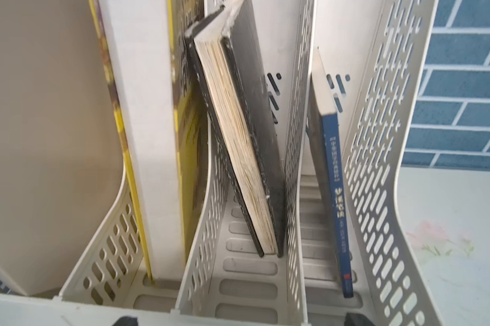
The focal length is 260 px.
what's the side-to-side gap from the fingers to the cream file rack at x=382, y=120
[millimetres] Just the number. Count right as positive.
142
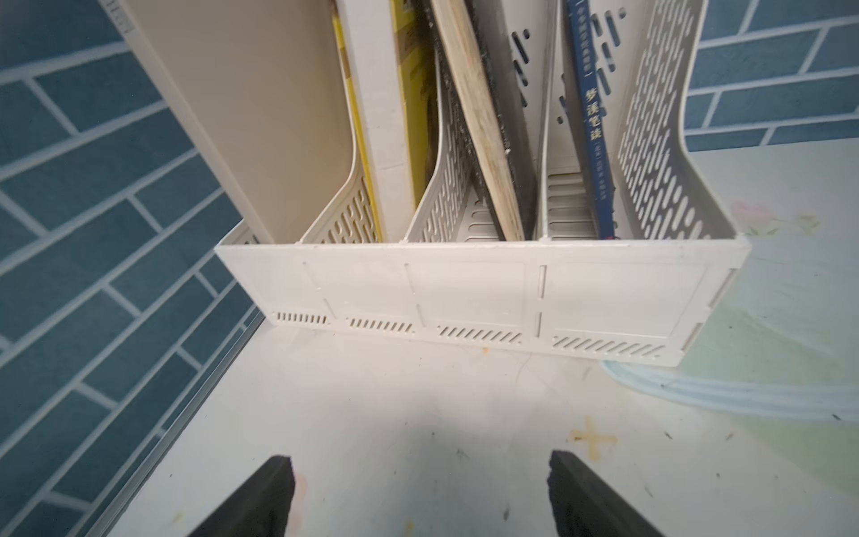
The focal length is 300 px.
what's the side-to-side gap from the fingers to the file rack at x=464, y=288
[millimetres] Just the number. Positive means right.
29
